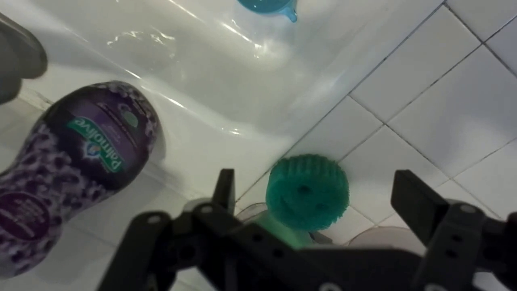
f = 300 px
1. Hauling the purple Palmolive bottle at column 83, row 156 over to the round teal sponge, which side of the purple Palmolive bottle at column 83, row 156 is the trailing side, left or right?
left
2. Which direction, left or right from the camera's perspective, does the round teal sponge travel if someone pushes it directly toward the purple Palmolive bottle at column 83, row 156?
left
